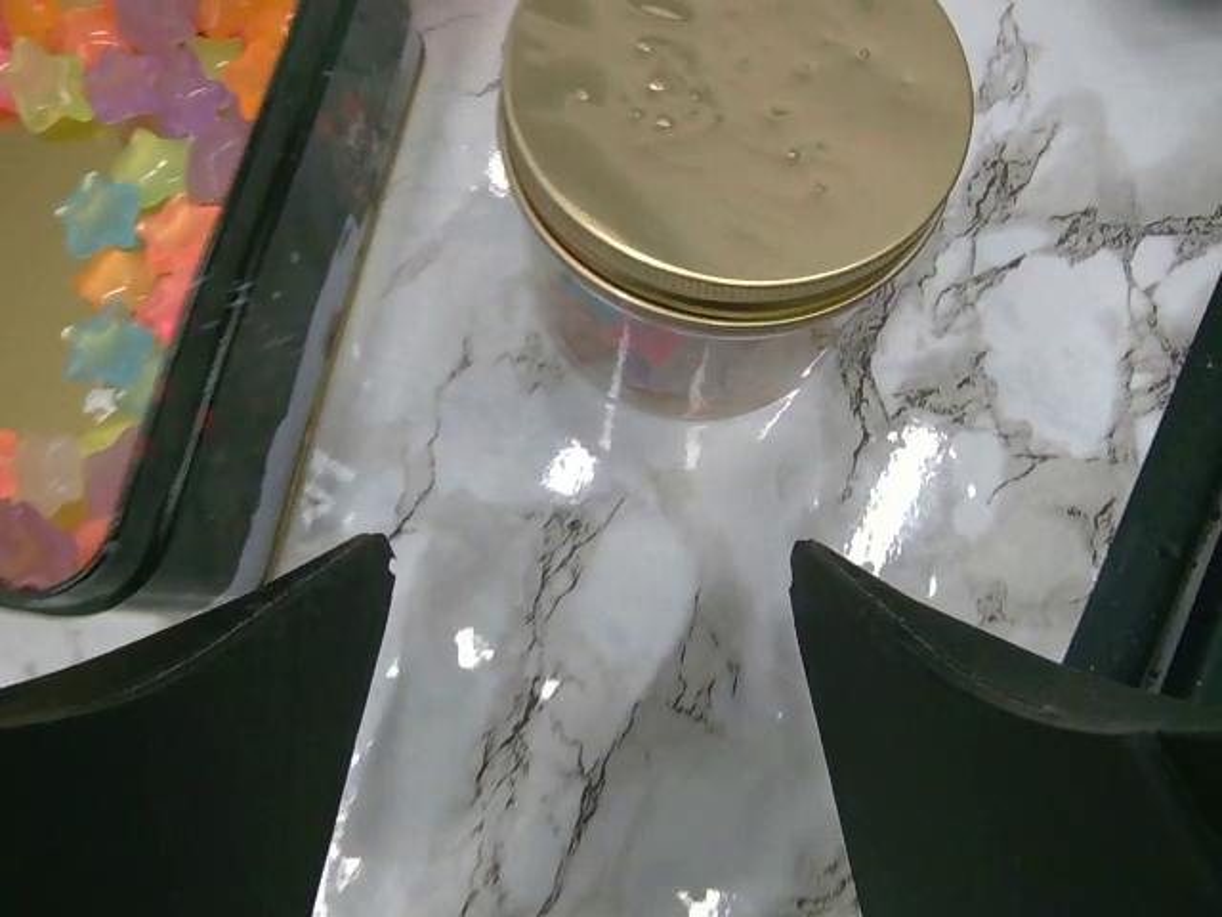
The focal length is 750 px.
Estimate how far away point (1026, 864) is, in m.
0.066
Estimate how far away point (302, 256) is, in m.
0.160
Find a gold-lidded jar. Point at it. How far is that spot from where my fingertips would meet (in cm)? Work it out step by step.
Where the fingertips would meet: pixel (584, 562), depth ≈ 14.9 cm
Gold-lidded jar: pixel (736, 172), depth ≈ 12.3 cm
Ahead = object depth - fingertip depth = 12.3 - 14.9 = -2.6 cm
Right of the fingertips ≈ 2.6 cm
Down from the fingertips ≈ -6.7 cm
Distance = sqrt(ahead^2 + right^2 + down^2) = sqrt((-2.6)^2 + 2.6^2 + (-6.7)^2) = 7.6 cm
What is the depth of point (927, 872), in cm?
8.4
